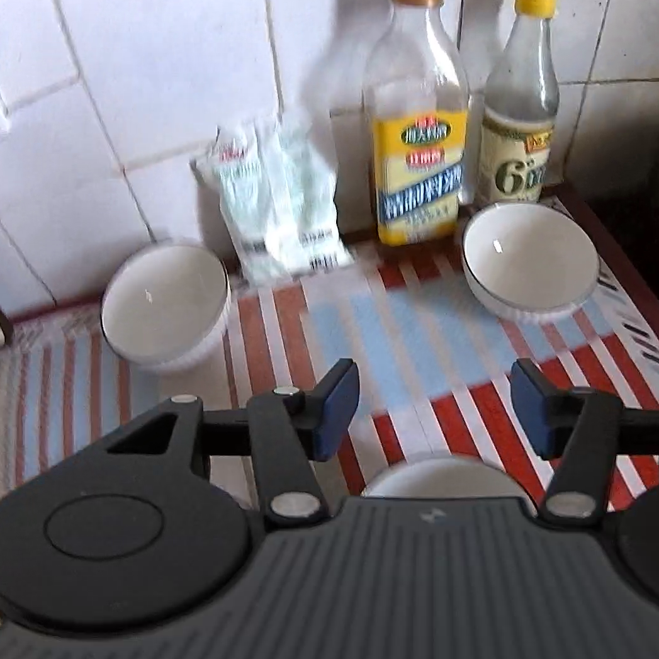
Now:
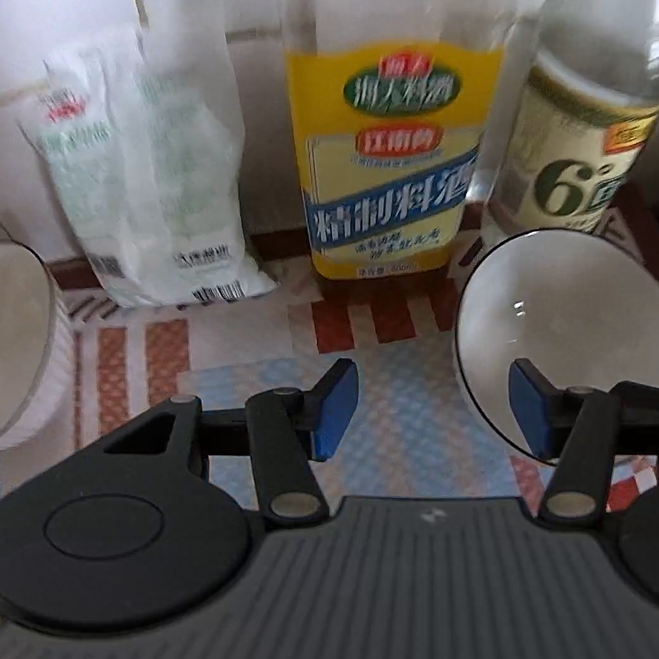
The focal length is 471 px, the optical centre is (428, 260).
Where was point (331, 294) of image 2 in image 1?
[388, 259]
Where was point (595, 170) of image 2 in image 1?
[525, 164]
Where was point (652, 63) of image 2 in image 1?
[544, 102]
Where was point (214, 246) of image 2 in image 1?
[324, 231]
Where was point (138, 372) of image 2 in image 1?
[271, 318]
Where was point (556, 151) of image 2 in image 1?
[502, 157]
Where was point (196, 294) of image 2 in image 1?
[311, 263]
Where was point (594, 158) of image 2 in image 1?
[522, 157]
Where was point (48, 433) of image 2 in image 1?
[208, 361]
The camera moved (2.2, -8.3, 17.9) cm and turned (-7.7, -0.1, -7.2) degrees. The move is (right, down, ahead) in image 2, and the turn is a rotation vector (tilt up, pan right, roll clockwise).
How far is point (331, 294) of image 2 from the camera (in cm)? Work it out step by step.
In image 1: (388, 259)
Lens distortion: small
Without the rotation = (388, 259) rotated by (7.7, 0.1, 7.2) degrees = (393, 190)
Parallax in y = 190 - 294 = -104 px
Pixels from centre = 190 - 260 = -70 px
Depth = (focal length * move down - pixels from centre * move ahead) / parallax = (471 * (-8.3) - (-70) * 17.9) / (-104) = (-3909.3 - (-1253)) / (-104) = -2656.3 / (-104) = 25.5 cm
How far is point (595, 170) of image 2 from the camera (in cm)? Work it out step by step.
In image 1: (525, 164)
Lens distortion: too large to triangulate
Depth by eye: about 20.1 cm
